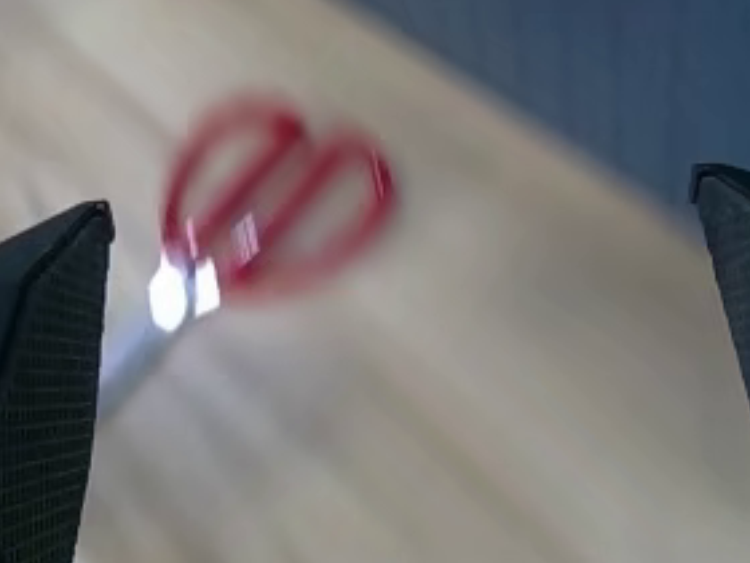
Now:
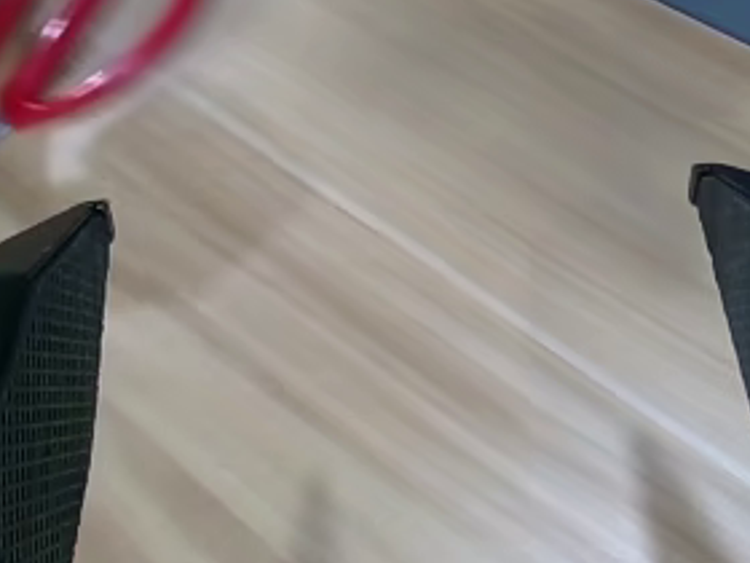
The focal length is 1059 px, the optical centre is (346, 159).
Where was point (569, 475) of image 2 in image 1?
out of view
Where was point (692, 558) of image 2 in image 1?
out of view
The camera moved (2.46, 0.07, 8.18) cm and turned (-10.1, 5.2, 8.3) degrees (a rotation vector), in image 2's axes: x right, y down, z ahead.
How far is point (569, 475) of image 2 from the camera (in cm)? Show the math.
Same point in image 1: out of view, so can't triangulate
Depth by eye ≈ 27.2 cm
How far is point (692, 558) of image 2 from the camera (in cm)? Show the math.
Same point in image 1: out of view, so can't triangulate
Depth by eye ≈ 25.8 cm
